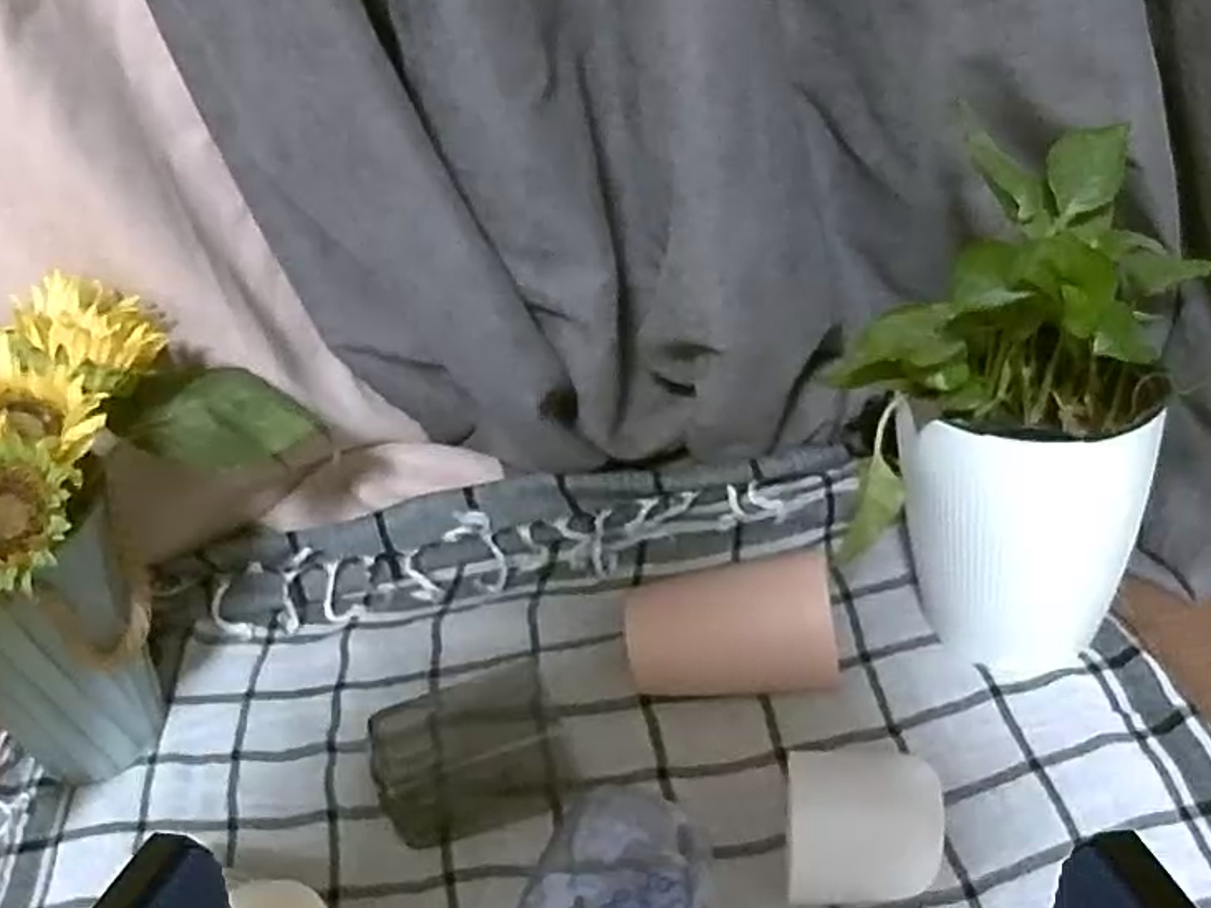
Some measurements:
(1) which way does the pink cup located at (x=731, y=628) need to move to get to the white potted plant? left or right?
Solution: Right.
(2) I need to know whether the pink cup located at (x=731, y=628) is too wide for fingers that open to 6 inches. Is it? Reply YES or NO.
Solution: NO.
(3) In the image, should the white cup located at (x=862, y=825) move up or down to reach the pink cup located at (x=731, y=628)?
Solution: Up.
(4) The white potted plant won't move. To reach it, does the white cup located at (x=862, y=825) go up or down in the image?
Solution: Up.
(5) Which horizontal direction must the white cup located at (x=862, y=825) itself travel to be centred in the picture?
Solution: Left.
